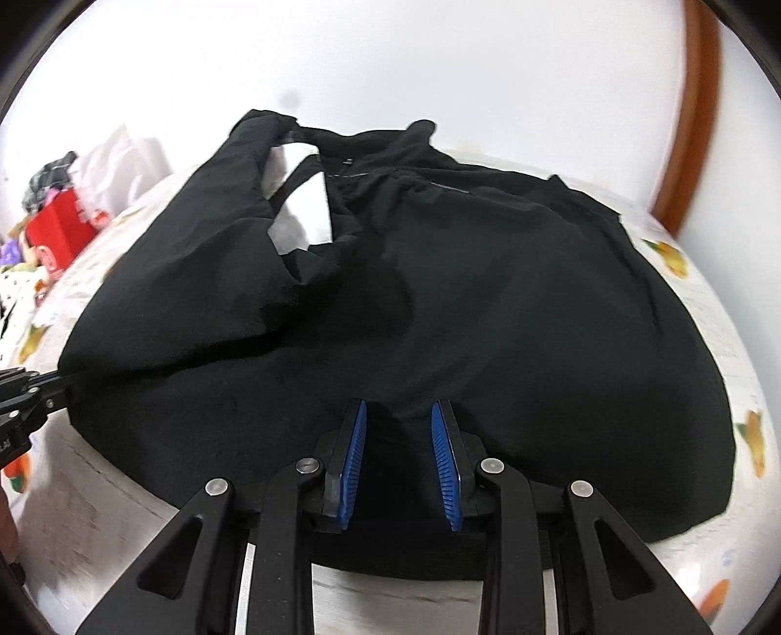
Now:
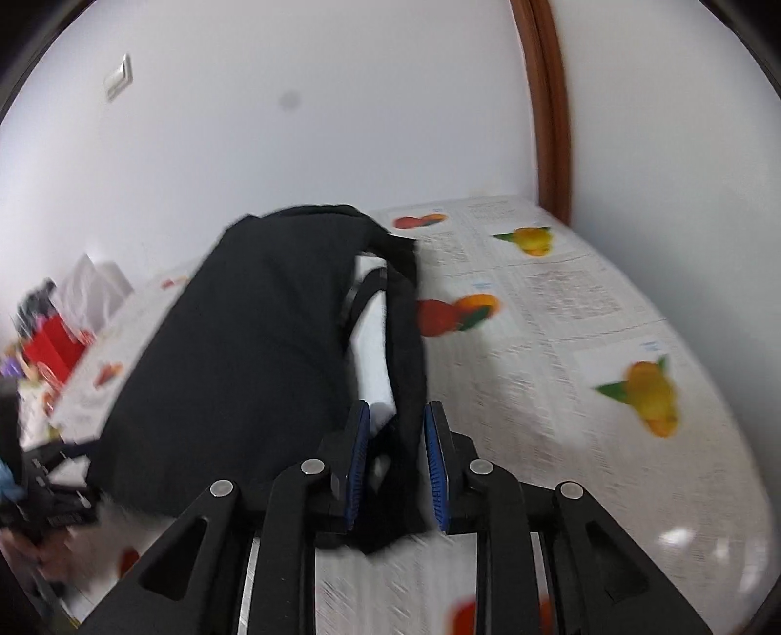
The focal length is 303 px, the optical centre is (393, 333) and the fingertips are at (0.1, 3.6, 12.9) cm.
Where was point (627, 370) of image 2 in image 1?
[747, 415]
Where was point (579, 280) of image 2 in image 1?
[711, 316]
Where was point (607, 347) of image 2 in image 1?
[734, 389]
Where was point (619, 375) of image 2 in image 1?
[743, 418]
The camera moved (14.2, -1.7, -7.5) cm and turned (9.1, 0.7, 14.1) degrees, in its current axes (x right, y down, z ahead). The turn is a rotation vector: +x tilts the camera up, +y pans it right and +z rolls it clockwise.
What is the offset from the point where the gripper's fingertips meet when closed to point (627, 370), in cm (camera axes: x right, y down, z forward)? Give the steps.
Same point in image 1: (747, 415)
Lens distortion: too large to triangulate
Depth ≈ 18.3 cm
Right of the camera ≈ 18.3 cm
Down from the camera ≈ 2.9 cm
Offset = (right, down, depth) - fingertips = (18.3, 2.9, 18.3) - (0.1, 3.6, 12.9) = (18.2, -0.7, 5.4) cm
Between the fingers? no
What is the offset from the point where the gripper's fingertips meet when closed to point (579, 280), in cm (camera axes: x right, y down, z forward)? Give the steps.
Same point in image 1: (711, 316)
Lens distortion: too large to triangulate
Depth ≈ 28.0 cm
Right of the camera ≈ 20.1 cm
Down from the camera ≈ -5.8 cm
Offset = (right, down, depth) - fingertips = (20.1, -5.8, 28.0) - (0.1, 3.6, 12.9) = (20.0, -9.4, 15.1) cm
Between the fingers? no
